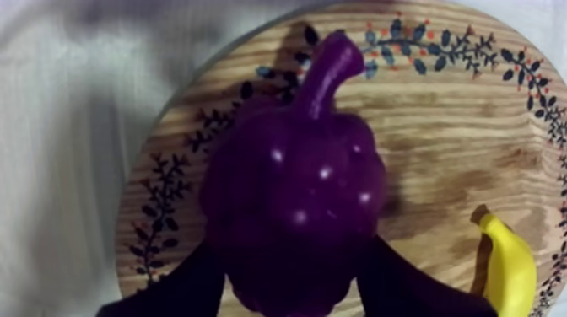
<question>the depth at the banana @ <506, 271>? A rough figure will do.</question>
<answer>150 mm.</answer>
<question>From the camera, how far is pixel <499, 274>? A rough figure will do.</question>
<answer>155 mm.</answer>
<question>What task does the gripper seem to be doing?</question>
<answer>Grasping or placing toy fruit</answer>
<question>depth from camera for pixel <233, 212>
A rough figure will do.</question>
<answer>109 mm.</answer>
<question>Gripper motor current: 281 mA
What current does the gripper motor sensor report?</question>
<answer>The gripper motor current is 281 mA.</answer>
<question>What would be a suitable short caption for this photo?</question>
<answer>A lumpy purple object with a stem sits near a yellow banana.</answer>
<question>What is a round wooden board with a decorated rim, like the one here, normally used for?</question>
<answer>It is normally used for serving or displaying food.</answer>
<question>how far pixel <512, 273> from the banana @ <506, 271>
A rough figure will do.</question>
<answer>4 mm.</answer>
